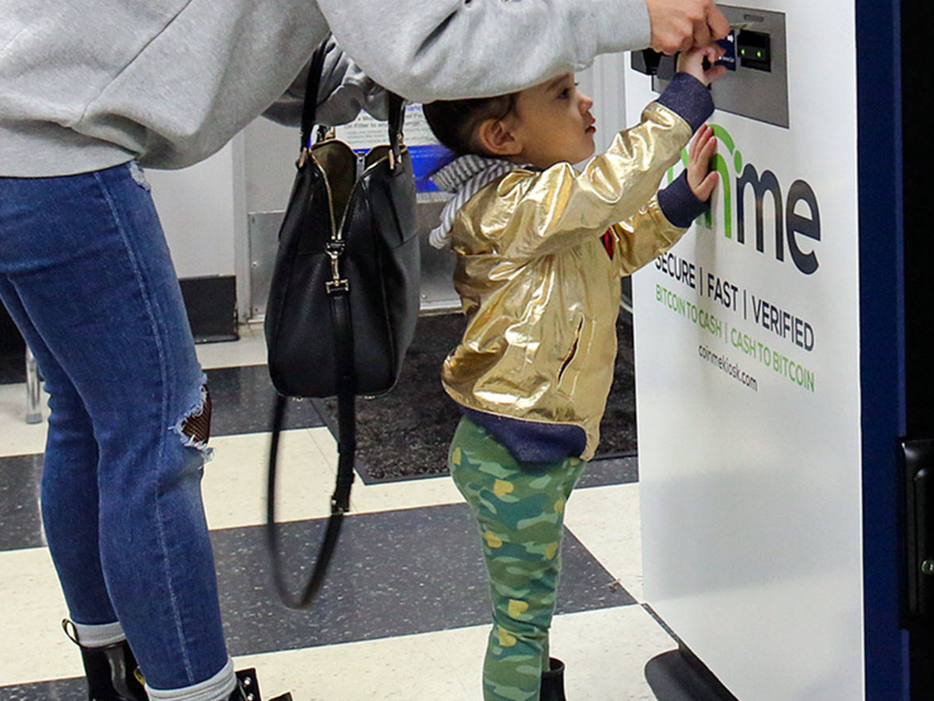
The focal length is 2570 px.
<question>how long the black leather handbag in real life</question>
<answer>Roughly 0.67 metres</answer>
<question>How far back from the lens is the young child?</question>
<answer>Roughly 3.13 metres</answer>
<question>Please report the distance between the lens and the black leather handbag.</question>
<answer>Roughly 3.07 metres</answer>
